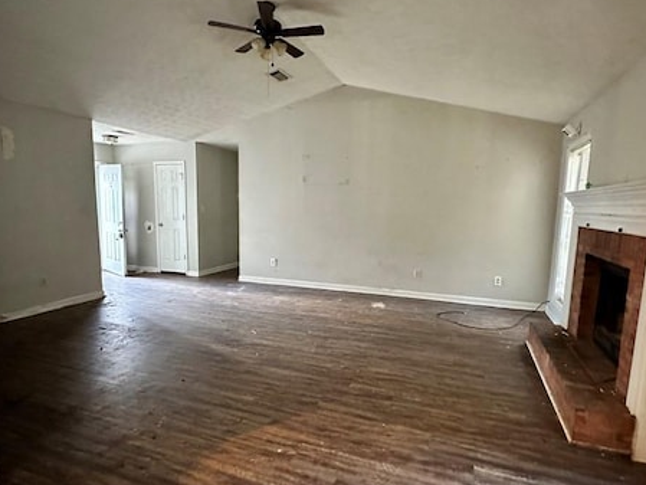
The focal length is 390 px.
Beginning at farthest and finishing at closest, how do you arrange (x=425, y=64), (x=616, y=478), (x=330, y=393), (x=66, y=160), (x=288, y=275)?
(x=288, y=275) > (x=66, y=160) > (x=425, y=64) > (x=330, y=393) > (x=616, y=478)

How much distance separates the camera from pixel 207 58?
170 inches

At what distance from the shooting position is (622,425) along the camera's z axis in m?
2.14

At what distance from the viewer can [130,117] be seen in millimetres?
5554

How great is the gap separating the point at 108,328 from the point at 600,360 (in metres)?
4.71

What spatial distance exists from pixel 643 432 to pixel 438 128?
440cm

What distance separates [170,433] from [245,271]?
4675 millimetres

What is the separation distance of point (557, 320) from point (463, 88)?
2.94 m

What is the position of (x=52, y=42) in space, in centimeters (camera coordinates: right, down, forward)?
(-238, -176, 358)

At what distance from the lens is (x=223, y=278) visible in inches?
284

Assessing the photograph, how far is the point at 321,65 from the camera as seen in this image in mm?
4987

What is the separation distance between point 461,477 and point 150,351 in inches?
114

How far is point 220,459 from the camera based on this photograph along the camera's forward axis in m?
2.13

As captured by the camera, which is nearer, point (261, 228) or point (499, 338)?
point (499, 338)

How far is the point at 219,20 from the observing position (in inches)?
147

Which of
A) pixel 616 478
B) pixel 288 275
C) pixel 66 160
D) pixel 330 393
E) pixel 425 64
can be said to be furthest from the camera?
pixel 288 275

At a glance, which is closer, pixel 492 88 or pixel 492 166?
pixel 492 88

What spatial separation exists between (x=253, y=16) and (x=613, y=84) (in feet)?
10.7

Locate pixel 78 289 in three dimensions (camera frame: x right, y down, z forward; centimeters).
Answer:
(-336, 67, 545)

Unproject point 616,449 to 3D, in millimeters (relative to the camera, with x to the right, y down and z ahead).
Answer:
(1712, 1209, 2158)

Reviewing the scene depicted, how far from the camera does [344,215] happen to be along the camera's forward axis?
20.4 feet

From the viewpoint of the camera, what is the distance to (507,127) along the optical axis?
5219 mm

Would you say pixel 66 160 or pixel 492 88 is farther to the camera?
pixel 66 160
